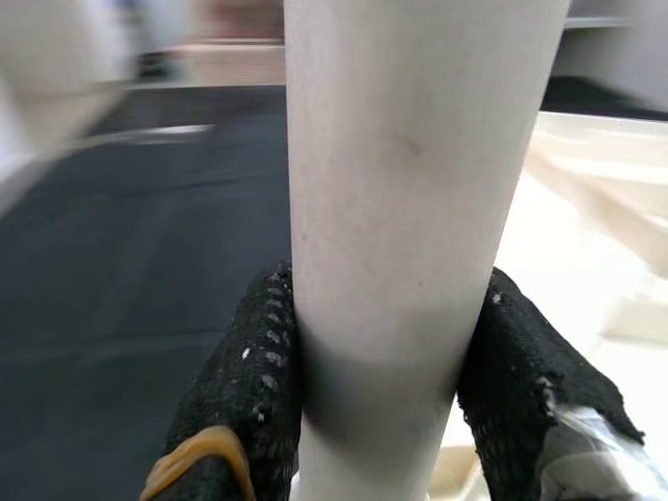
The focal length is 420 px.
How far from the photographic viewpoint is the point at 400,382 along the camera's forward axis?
0.227 feet

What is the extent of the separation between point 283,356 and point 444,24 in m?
0.05

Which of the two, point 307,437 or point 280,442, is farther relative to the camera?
point 307,437

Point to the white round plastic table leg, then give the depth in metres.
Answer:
[419,158], 0.054 metres

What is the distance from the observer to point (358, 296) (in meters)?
0.06

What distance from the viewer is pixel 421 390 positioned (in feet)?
0.23

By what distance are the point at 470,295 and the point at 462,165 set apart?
0.02m

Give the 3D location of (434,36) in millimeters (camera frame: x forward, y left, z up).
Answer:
(49, -12, 24)

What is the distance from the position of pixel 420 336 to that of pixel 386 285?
1.1 centimetres

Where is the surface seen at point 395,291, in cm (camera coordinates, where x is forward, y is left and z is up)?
(6.0, -0.9, -0.7)

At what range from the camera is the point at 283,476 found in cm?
6.2

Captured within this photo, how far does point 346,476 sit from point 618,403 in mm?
52

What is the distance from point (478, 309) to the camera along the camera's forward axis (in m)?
0.07

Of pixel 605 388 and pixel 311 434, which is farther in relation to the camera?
pixel 311 434

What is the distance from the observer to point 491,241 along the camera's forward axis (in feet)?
0.20

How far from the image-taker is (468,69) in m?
0.05

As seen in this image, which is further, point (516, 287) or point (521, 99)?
point (516, 287)

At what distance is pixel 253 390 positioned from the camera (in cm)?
5.8
